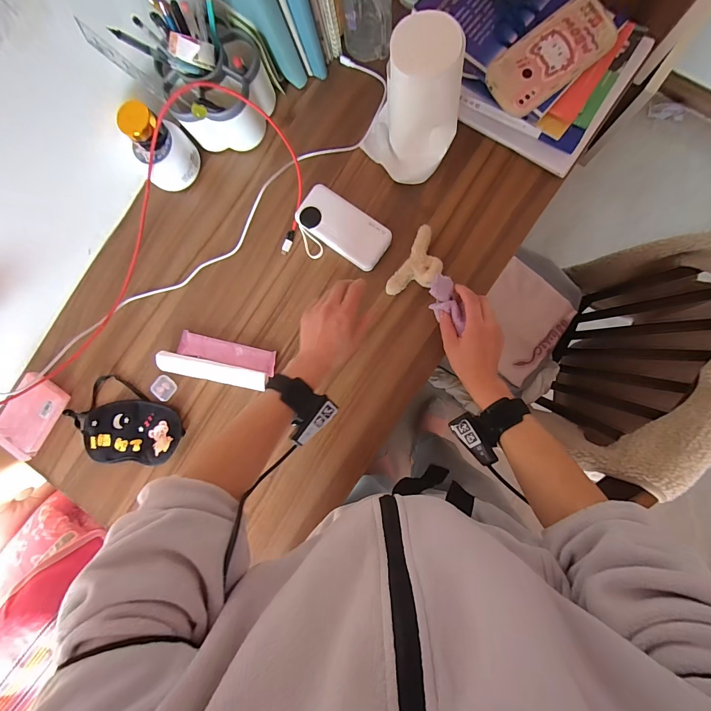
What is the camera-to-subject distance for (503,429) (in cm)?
42.4

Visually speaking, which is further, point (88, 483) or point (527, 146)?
point (88, 483)

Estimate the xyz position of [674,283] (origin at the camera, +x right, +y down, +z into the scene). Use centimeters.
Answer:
(61.1, -13.8, 66.6)

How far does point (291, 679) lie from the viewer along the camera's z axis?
192 millimetres

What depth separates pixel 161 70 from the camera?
1.657ft

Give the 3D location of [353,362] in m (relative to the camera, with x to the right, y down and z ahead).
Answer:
(-0.002, 0.011, 0.543)

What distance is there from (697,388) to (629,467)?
0.469 ft

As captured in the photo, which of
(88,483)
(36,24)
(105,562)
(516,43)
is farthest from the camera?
(88,483)

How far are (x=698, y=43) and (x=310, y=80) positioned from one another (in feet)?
5.042

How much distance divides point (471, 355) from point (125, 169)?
612 millimetres

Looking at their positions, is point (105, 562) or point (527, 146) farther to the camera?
point (527, 146)

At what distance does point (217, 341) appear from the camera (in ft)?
1.849

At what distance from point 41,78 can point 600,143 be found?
2.999 ft

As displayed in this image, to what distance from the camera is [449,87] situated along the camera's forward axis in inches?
16.28

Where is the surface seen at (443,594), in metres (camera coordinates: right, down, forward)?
(0.056, 0.153, 0.223)

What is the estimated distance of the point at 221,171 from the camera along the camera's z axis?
0.583m

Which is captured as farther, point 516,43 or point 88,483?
point 88,483

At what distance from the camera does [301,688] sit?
188 millimetres

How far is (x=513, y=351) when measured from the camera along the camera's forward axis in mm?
758

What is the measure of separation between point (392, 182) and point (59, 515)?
927 mm

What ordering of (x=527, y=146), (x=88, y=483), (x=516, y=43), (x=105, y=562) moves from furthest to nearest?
1. (x=88, y=483)
2. (x=527, y=146)
3. (x=516, y=43)
4. (x=105, y=562)

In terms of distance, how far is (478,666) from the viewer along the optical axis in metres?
0.187

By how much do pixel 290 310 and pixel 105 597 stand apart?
0.409m
